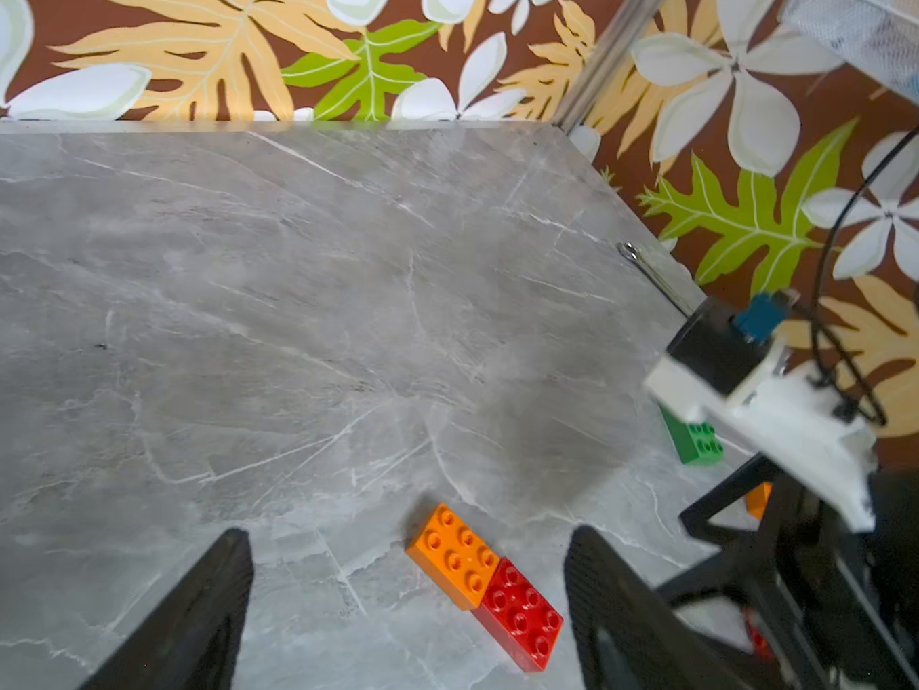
Seen in the photo, is the small orange block located at [449, 551] positioned left or right of the green brick located at [698, 447]?

Left

Suppose the small orange block located at [449, 551] doesn't move. Would the green brick located at [698, 447] have to travel farther from the camera or closer to the camera to reach it?

Closer

Looking from the small orange block located at [449, 551] in the image, is the green brick located at [698, 447] up or down?

Up

